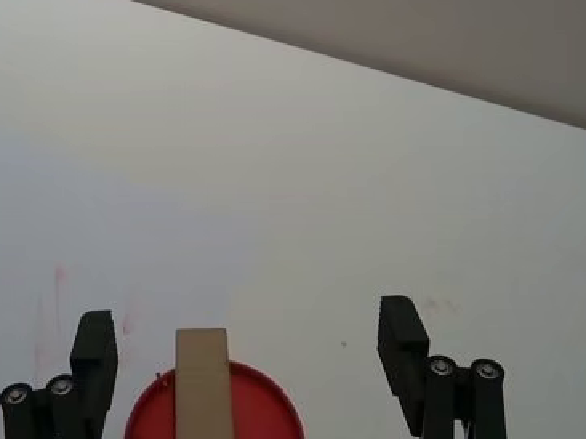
Q1. The surface at (476, 409) is it farther from camera than the surface at (388, 409)? (yes/no)
A1. no

Q2. Camera distance of the surface at (277, 269)? Answer in mm.
A2. It's roughly 300mm from the lens.

Q3. the surface at (103, 157) or the surface at (311, 402) nearer to camera
A3. Looks like the surface at (311, 402).

Q4. Estimate depth: the surface at (439, 284). Answer in mm.
A4. Its depth is about 309mm.

Q5. In this picture, how far from the camera is the surface at (34, 69)? Answer in mm.
A5. The camera is 379mm from the surface at (34, 69).

